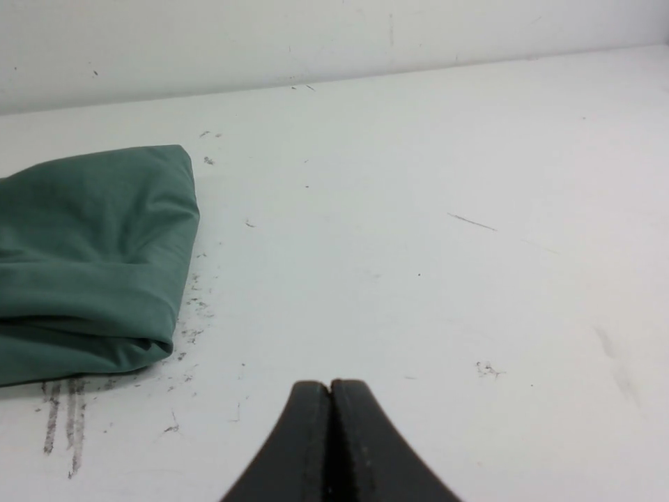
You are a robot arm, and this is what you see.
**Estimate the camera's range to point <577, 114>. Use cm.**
Approx. 62 centimeters

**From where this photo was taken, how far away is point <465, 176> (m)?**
Approx. 0.52 meters

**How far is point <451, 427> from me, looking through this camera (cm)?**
Approx. 30 centimeters

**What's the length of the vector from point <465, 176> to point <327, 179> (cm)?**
Approx. 11 centimeters

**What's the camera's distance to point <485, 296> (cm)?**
Approx. 39 centimeters

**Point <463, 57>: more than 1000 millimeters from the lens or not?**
No

